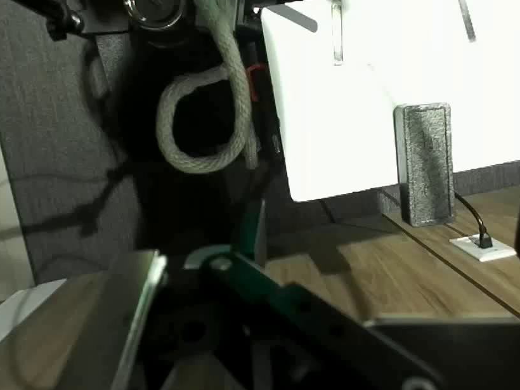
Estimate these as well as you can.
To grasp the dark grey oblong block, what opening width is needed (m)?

Around 0.057 metres

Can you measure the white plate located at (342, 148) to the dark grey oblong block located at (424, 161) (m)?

Around 0.087 metres

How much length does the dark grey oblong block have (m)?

Around 0.127 metres

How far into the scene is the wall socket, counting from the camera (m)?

Around 0.995 metres

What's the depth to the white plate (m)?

Around 0.484 metres

